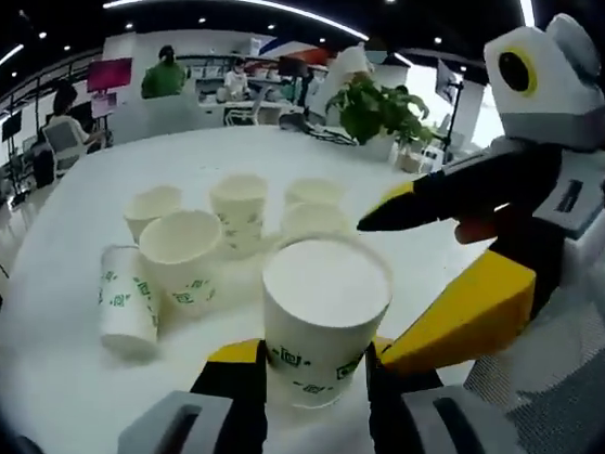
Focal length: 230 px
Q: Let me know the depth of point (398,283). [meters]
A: Close to 0.270 meters.
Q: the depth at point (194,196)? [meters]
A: That's 0.393 meters.
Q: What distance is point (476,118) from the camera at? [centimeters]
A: 331.3 centimeters, roughly.
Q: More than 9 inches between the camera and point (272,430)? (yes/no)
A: No.
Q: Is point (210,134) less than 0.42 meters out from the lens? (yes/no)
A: No.
